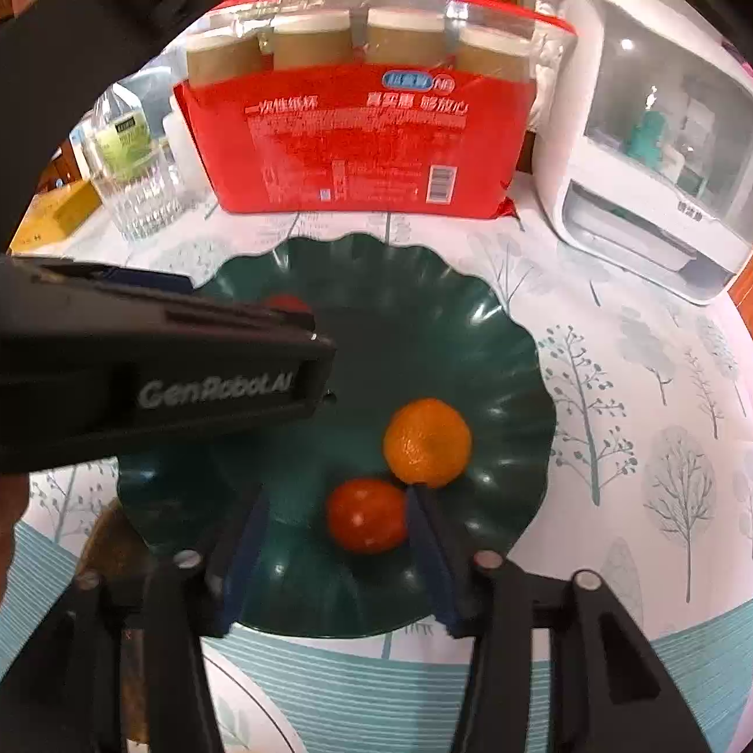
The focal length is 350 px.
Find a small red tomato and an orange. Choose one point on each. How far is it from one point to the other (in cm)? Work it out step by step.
Small red tomato: at (365, 511), depth ≈ 14.0 cm
Orange: at (426, 440), depth ≈ 14.6 cm
Difference in the image plane ≈ 3.9 cm
Depth difference = 14.6 − 14.0 = 0.6 cm
Total distance = √(difference in the image plane² + depth difference²) = √(3.9² + 0.6²) = 3.9 cm
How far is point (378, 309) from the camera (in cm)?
22.1
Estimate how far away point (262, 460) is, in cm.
17.9
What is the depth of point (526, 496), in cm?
14.1
